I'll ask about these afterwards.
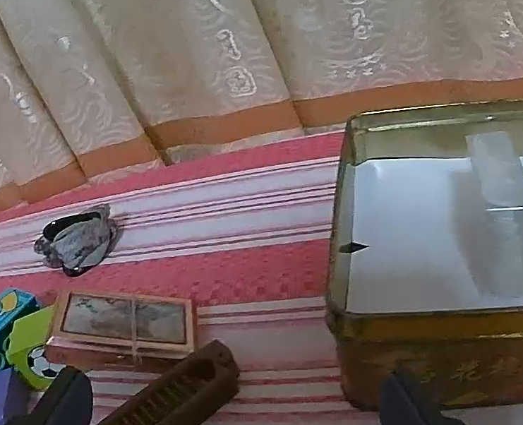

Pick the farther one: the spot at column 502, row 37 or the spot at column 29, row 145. The spot at column 29, row 145.
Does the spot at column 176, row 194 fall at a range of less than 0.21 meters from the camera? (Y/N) N.
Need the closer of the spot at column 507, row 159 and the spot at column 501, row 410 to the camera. The spot at column 501, row 410.
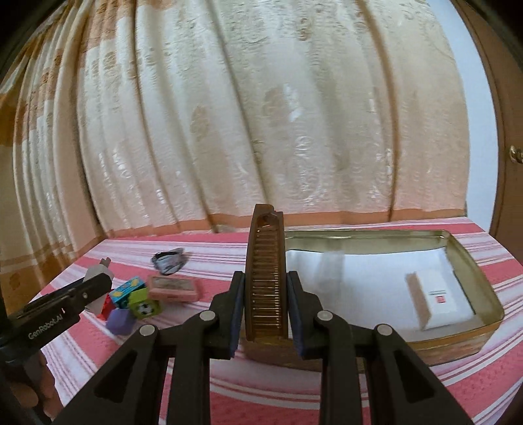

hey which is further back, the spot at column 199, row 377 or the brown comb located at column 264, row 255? The brown comb located at column 264, row 255.
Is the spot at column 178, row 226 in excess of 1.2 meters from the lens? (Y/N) N.
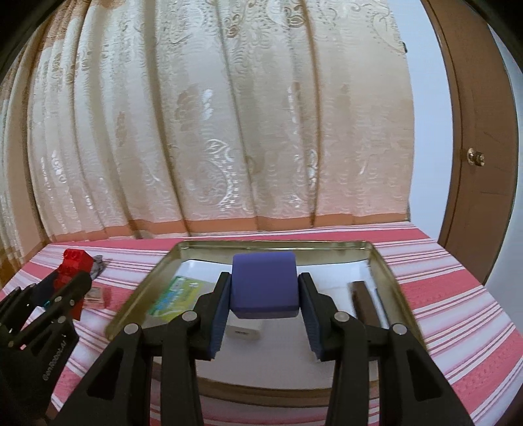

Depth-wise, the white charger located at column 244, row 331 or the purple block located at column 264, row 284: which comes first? The purple block.
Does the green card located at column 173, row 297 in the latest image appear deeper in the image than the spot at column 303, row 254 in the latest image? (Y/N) N.
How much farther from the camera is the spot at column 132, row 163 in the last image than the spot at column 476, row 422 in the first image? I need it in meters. 0.208 meters.
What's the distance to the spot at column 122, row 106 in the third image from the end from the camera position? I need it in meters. About 0.420 meters.
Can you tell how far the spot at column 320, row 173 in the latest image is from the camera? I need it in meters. About 0.359 meters.
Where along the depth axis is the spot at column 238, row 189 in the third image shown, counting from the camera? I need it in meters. About 0.380 meters.
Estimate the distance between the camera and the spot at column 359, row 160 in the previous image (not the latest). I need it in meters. About 0.359 meters.
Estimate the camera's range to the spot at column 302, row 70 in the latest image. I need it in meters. About 0.281 meters.
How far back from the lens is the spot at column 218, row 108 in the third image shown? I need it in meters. About 0.305 meters.
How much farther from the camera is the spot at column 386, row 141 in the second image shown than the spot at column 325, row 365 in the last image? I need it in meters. 0.171 meters.
